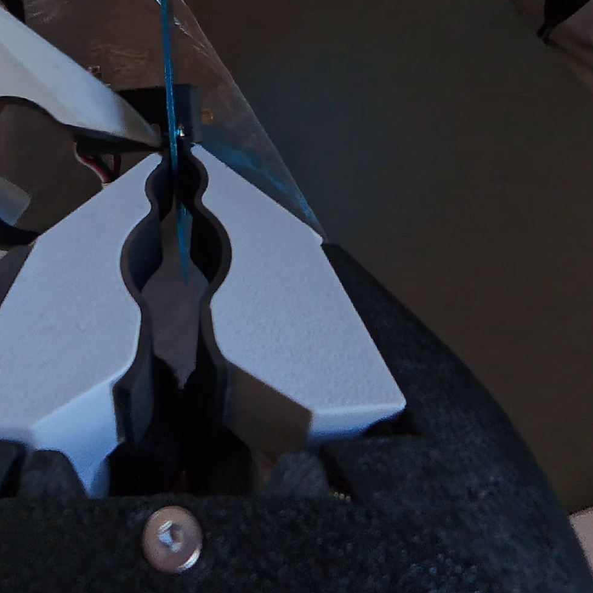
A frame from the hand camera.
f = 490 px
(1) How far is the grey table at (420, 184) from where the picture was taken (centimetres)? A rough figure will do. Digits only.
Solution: 22
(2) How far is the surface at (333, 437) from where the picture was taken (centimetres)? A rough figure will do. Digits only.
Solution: 7
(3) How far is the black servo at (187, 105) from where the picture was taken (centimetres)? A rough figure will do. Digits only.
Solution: 12
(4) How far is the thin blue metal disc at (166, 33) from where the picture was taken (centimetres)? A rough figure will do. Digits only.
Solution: 15
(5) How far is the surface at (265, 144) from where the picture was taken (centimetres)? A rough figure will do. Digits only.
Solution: 23
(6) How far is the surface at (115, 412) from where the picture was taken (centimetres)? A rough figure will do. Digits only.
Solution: 7
